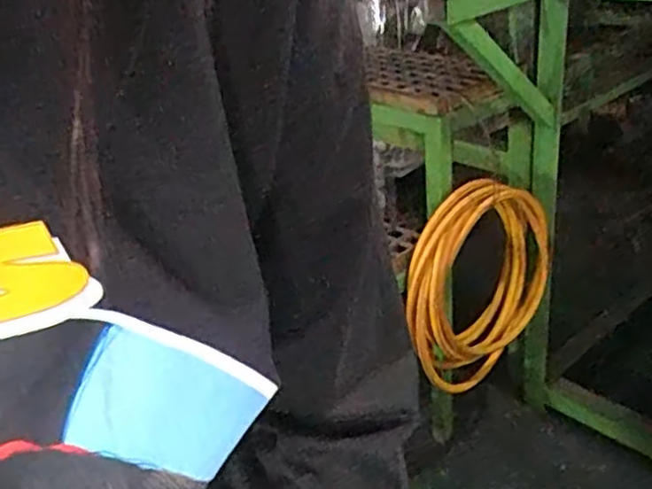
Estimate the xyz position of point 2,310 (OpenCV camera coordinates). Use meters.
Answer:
(-0.087, 0.018, 0.184)

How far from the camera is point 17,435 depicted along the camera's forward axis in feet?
0.65

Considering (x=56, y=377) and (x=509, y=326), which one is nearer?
(x=56, y=377)

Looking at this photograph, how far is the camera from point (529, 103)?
1.16 meters

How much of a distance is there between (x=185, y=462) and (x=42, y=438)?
0.139ft

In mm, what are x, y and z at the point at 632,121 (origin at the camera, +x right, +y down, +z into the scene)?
(938, -375, 2083)

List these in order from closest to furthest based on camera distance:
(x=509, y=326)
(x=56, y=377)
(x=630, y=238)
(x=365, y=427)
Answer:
1. (x=56, y=377)
2. (x=365, y=427)
3. (x=509, y=326)
4. (x=630, y=238)

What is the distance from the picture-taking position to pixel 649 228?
2.20 m

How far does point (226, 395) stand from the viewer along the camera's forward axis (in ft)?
0.68

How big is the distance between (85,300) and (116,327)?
0.01 m

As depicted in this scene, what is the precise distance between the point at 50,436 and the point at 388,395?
17.9 centimetres

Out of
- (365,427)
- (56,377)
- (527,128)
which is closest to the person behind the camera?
(56,377)

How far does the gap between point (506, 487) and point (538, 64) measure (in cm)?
88.4

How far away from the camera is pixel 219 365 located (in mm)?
203

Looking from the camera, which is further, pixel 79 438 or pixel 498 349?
pixel 498 349

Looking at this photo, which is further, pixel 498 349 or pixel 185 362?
pixel 498 349

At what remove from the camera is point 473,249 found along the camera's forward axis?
1352 millimetres

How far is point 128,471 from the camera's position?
0.21 m

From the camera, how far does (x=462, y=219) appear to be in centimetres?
116.8

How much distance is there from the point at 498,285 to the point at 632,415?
1.397 feet

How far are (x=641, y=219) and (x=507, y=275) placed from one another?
114.6 centimetres

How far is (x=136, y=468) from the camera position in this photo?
20.7cm

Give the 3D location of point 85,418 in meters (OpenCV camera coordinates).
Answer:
(-0.071, 0.051, 0.201)
